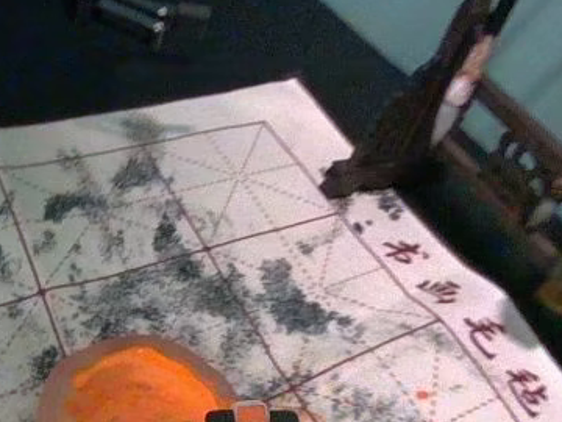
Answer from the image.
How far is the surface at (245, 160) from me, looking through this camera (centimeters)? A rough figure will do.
43cm.
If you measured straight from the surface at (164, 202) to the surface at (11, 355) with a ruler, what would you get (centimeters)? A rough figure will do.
14cm.
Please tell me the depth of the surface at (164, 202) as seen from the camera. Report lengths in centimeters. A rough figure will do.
38cm.
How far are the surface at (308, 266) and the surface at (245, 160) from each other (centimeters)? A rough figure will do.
10cm.
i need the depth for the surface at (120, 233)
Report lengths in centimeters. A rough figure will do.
35cm.
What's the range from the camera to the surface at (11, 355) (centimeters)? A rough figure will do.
28cm.
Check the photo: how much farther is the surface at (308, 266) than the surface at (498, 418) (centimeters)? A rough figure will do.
5cm.
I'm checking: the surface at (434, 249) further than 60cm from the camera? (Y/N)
N.
